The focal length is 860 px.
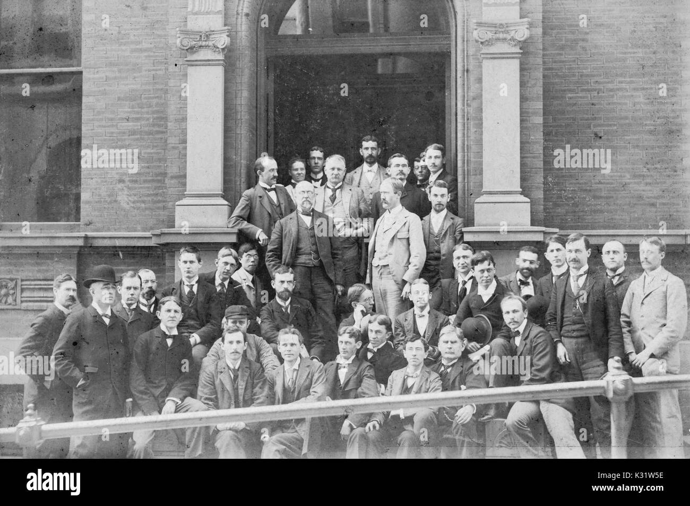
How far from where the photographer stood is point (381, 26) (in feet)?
33.8

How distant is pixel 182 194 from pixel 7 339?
242cm

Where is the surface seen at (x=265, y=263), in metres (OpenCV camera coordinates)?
(-0.82, 0.11, 8.92)

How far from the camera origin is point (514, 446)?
8.22 m

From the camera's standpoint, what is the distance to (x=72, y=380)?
27.7 feet

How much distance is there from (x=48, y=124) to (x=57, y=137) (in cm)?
19

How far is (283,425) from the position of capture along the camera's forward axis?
26.9 ft

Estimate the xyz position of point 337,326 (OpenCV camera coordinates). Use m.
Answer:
(-0.08, 0.76, 8.78)

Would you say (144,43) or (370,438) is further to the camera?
(144,43)

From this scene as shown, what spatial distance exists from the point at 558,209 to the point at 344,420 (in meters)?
3.31

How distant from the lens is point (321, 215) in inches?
350

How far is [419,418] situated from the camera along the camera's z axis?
812 cm

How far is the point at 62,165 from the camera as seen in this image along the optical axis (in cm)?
975

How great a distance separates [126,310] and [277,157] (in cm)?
244

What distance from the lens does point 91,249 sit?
9.38m

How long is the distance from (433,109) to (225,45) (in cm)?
257

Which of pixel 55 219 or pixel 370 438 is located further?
pixel 55 219

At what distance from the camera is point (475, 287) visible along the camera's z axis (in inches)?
336

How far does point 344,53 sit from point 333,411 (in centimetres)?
461

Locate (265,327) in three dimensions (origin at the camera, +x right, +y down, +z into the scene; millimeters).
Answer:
(-795, 747, 8617)
